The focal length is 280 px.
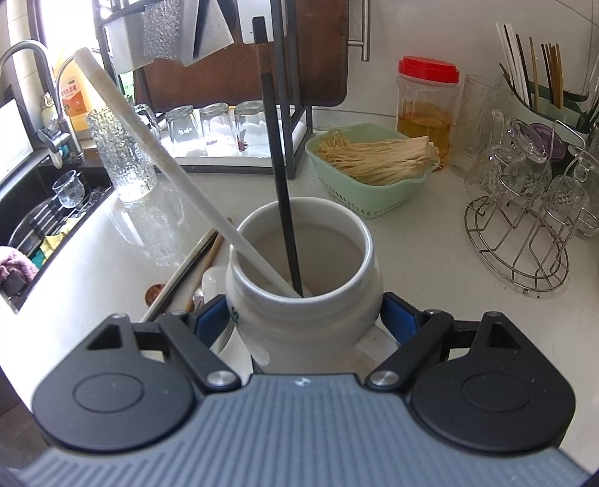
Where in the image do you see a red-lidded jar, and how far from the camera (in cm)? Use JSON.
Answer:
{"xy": [427, 108], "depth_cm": 33.5}

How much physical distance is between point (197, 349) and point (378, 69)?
0.463 metres

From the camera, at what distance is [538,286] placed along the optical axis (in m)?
0.225

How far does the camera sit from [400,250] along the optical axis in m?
0.282

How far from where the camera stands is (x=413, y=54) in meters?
0.351

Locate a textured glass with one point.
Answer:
(119,153)

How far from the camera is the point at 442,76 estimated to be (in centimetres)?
29.7

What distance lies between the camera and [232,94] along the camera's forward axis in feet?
1.325

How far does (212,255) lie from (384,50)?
0.395m

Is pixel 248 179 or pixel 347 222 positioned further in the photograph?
pixel 248 179

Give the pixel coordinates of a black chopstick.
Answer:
[279, 165]

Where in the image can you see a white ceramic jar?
[304, 300]

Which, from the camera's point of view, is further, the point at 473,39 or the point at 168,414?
the point at 473,39

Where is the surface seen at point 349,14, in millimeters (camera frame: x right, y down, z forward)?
(68, -316, 309)

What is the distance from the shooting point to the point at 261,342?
3.95 inches

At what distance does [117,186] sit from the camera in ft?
1.193

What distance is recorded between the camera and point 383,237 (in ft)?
0.973

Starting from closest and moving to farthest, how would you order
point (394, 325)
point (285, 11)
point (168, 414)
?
1. point (168, 414)
2. point (394, 325)
3. point (285, 11)

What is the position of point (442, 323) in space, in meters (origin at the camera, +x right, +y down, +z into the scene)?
(0.045, 0.030, 0.077)

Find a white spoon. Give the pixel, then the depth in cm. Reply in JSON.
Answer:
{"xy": [213, 281], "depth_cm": 24.3}

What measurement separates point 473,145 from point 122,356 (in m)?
0.460

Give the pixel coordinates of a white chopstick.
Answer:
[149,150]

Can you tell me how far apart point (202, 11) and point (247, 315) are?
365 mm
